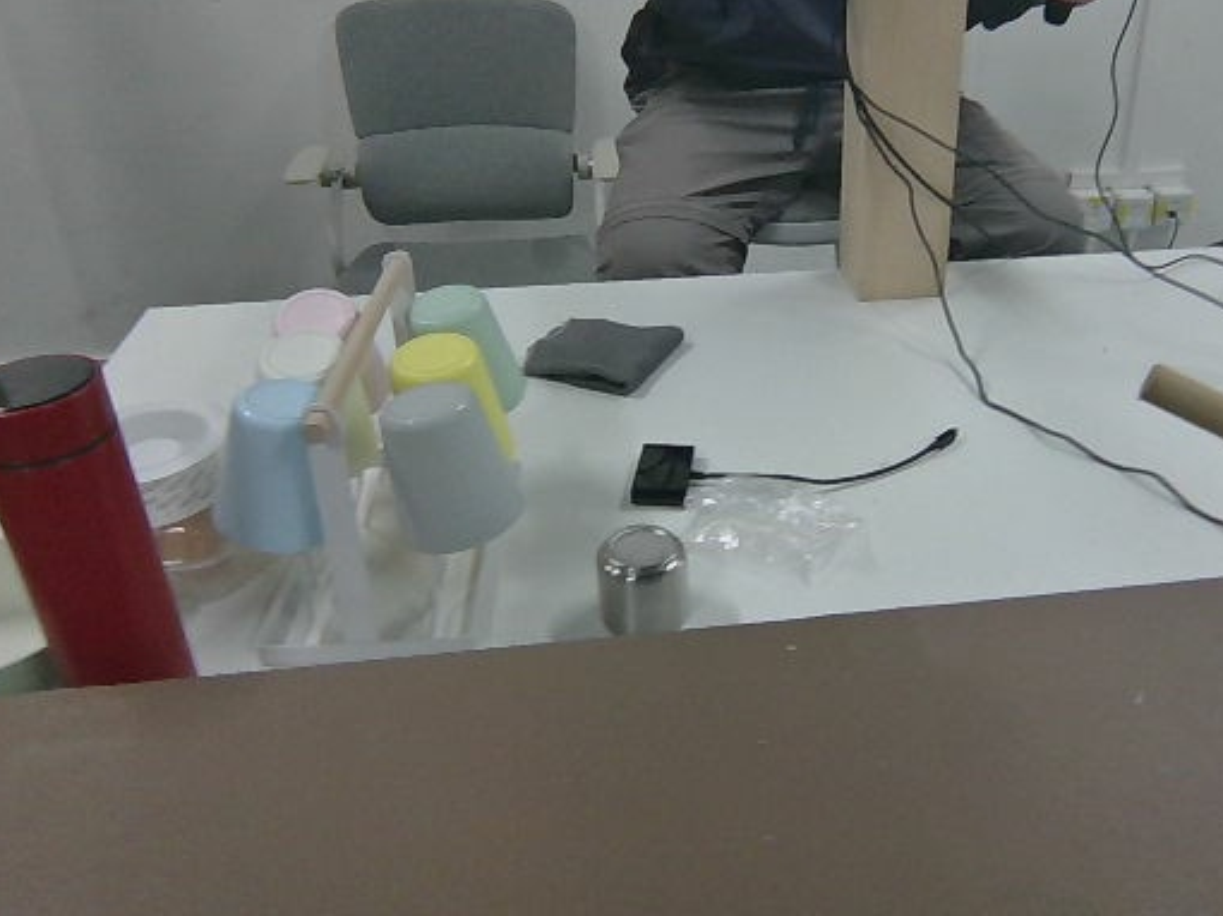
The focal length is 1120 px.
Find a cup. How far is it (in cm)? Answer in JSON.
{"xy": [459, 495], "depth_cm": 62.6}
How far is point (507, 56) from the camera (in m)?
1.961
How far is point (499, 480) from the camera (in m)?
0.646
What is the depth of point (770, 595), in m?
0.727
